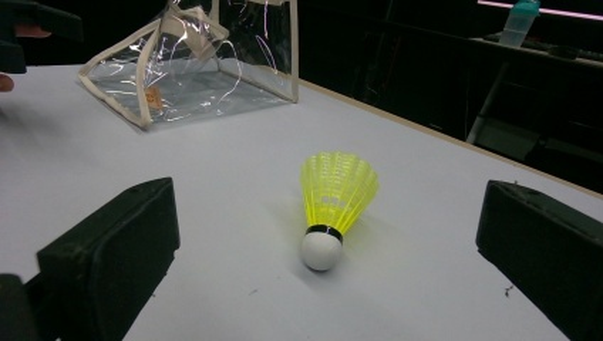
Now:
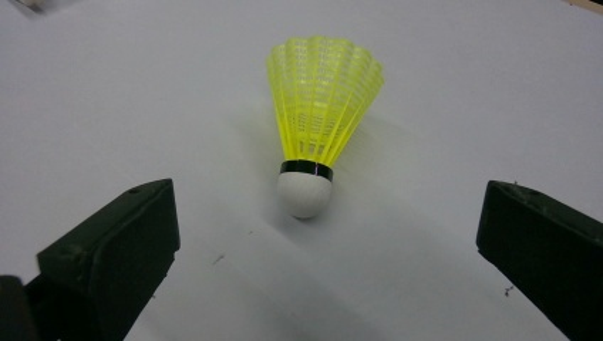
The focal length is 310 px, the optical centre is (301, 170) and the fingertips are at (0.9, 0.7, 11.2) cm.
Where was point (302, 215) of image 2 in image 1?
[319, 267]
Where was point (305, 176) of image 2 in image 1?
[324, 235]
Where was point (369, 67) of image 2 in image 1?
[369, 173]
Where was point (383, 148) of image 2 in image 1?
[379, 237]
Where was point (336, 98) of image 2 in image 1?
[347, 188]
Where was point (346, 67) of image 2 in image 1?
[354, 170]
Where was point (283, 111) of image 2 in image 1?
[311, 195]
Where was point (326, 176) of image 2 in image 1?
[338, 239]
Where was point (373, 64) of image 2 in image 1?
[371, 172]
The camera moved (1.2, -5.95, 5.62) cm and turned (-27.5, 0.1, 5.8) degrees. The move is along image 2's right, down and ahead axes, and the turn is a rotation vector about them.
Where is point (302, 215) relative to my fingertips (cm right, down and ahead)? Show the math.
In image 1: (319, 267)
Lens distortion: small
With the camera's turn undone = (319, 267) rotated by (27.5, -0.1, -5.8) degrees = (320, 113)
Disparity in y = 113 - 215 = -102 px
Pixels from centre = 113 - 170 = -57 px
Depth = (focal length * move down - pixels from centre * move ahead) / disparity = (310 * (-5.95) - (-57) * 5.62) / (-102) = (-1844.5 - (-320.34)) / (-102) = -1524.16 / (-102) = 14.9 cm
Right of the camera = (x - centre x) * depth / focal length = (302 - 301) * 14.9 / 310 = 0.0 cm
Down from the camera = (y - centre y) * depth / focal length = (215 - 170) * 14.9 / 310 = 2.2 cm
Offset = (right, down, depth) - fingertips = (0.0, 2.2, 14.9) - (0.9, 0.7, 11.2) = (-0.9, 1.5, 3.7) cm
Between the fingers? no
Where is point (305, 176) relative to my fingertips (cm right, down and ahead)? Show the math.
In image 1: (324, 235)
Lens distortion: small
With the camera's turn undone = (324, 235) rotated by (27.5, -0.1, -5.8) degrees = (323, 81)
Disparity in y = 81 - 176 = -95 px
Pixels from centre = 81 - 170 = -89 px
Depth = (focal length * move down - pixels from centre * move ahead) / disparity = (310 * (-5.95) - (-89) * 5.62) / (-95) = (-1844.5 - (-500.18)) / (-95) = -1344.32 / (-95) = 14.2 cm
Right of the camera = (x - centre x) * depth / focal length = (305 - 301) * 14.2 / 310 = 0.2 cm
Down from the camera = (y - centre y) * depth / focal length = (176 - 170) * 14.2 / 310 = 0.3 cm
Offset = (right, down, depth) - fingertips = (0.2, 0.3, 14.2) - (0.9, 0.7, 11.2) = (-0.7, -0.4, 3.0) cm
Between the fingers? no
